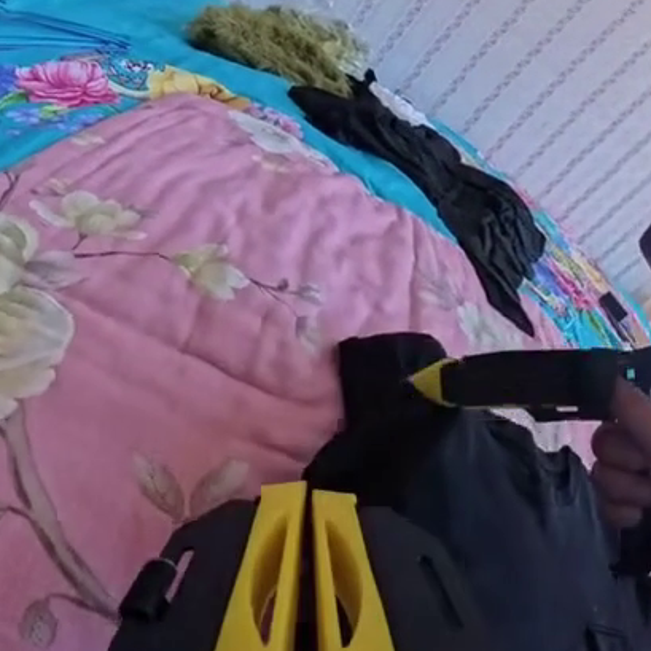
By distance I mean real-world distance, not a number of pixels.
- the spot at 648,150 to the spot at 183,615 straight line: 238 centimeters
- range offset the spot at 648,150 behind the spot at 556,516: 133 centimeters
- lens-to-spot at 183,615 distance: 7 centimeters
- measured depth of the spot at 545,562: 33 centimeters
- foreground pick, the spot at 413,218 vs the spot at 569,599: The spot at 569,599
- real distance the spot at 413,218 to the spot at 545,562: 55 centimeters
- the spot at 34,303 depth estimate: 25 centimeters
